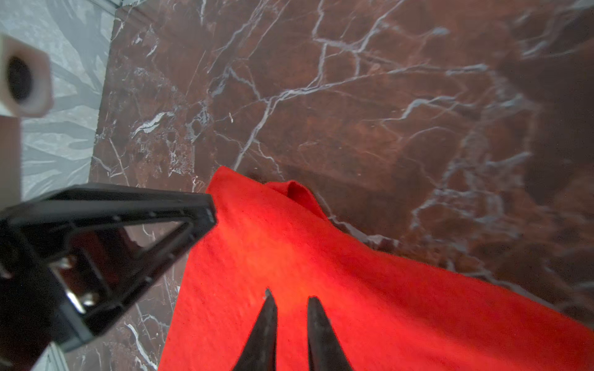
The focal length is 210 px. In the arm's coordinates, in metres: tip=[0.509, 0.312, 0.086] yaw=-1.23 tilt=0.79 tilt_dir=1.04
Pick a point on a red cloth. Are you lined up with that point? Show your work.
Red cloth: pixel (413, 316)
Where the gripper would land if it went straight down: (330, 275)
Gap right in the picture ~ 0.046 m
Gap up in the picture ~ -0.013 m
Picture right, in the arm's axes = (cos(yaw), sin(yaw)) = (cos(-1.23), sin(-1.23)) = (0.334, -0.942)
Picture up, in the arm's axes = (-sin(yaw), cos(yaw)) = (0.942, 0.334)
Move = gap right * picture right + gap up * picture up = 0.046 * (0.334, -0.942) + (-0.013) * (0.942, 0.334) = (0.003, -0.048) m
Target = tip + move = (0.509, 0.312) + (0.003, -0.048) = (0.512, 0.264) m
Distance to move = sqrt(0.003**2 + (-0.048)**2) = 0.048 m
Lined up (within 0.02 m)? 0.048 >= 0.02, so no
